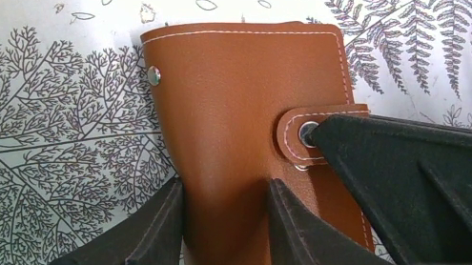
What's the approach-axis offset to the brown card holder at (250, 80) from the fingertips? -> 2.9 cm
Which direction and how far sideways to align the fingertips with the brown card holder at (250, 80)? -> 0.8 cm to the right
